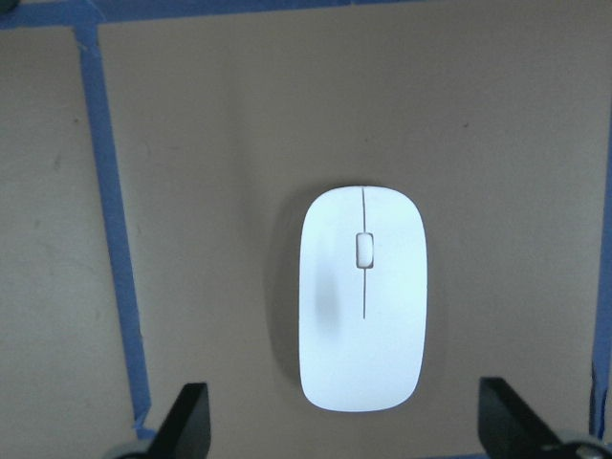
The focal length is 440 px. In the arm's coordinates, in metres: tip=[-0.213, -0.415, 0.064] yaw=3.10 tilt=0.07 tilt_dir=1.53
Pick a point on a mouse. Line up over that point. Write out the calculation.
Mouse: at (361, 316)
Where the gripper would land: (334, 338)
Gap right in the picture ~ 0.013 m
Gap up in the picture ~ 0.012 m
Picture right, in the arm's axes = (cos(yaw), sin(yaw)) = (cos(3.10), sin(3.10)) = (-0.999, 0.042)
Picture up, in the arm's axes = (-sin(yaw), cos(yaw)) = (-0.042, -0.999)
Move = gap right * picture right + gap up * picture up = 0.013 * (-0.999, 0.042) + 0.012 * (-0.042, -0.999) = (-0.013, -0.011) m
Target = tip + move = (-0.213, -0.415) + (-0.013, -0.011) = (-0.226, -0.426) m
Distance to move = sqrt((-0.013)**2 + (-0.011)**2) = 0.017 m
Lined up already (within 0.02 m)? 0.017 < 0.02, so yes
